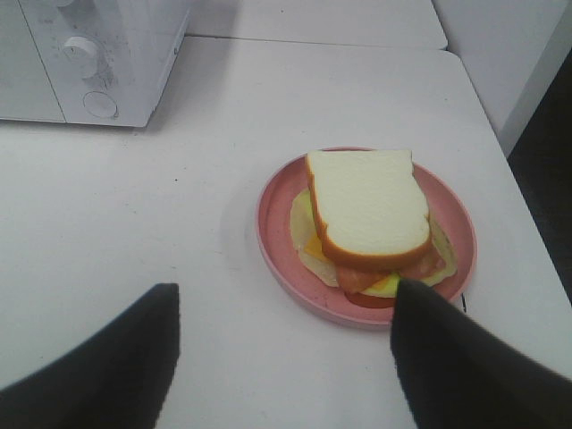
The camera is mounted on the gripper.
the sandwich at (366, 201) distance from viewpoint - 39.6 cm
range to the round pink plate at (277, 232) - 43.0 cm
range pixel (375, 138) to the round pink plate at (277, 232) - 19.8 cm
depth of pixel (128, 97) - 48.3 cm
